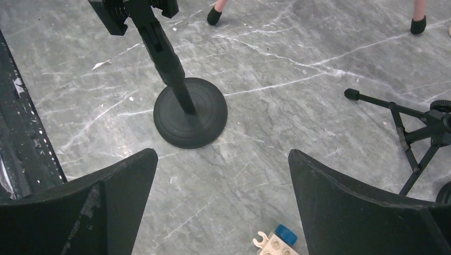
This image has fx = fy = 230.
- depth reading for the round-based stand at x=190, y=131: 33.1 centimeters
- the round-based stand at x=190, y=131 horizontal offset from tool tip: left: 5.1 centimeters
